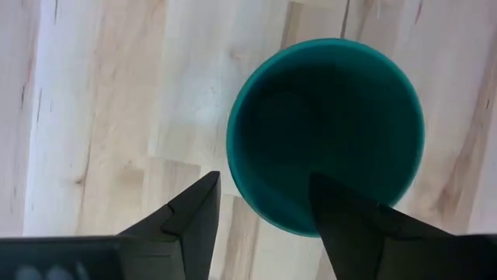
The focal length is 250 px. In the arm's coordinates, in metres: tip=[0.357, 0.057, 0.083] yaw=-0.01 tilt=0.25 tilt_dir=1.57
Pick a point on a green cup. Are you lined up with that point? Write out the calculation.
Green cup: pixel (306, 102)
Going straight down, the gripper lands at: (261, 152)
Offset right in the picture: about 0.033 m
Offset up in the picture: about 0.038 m
Picture right, in the arm's axes = (cos(yaw), sin(yaw)) = (cos(-0.01), sin(-0.01)) = (1.000, -0.010)
Picture up, in the arm's axes = (-sin(yaw), cos(yaw)) = (0.010, 1.000)
Move = offset right * picture right + offset up * picture up = 0.033 * (1.000, -0.010) + 0.038 * (0.010, 1.000) = (0.033, 0.038) m
Goal = tip + move = (0.357, 0.057) + (0.033, 0.038) = (0.390, 0.095) m
Length of the move = sqrt(0.033^2 + 0.038^2) = 0.050 m
Lined up (within 0.02 m)? 0.050 >= 0.02, so no
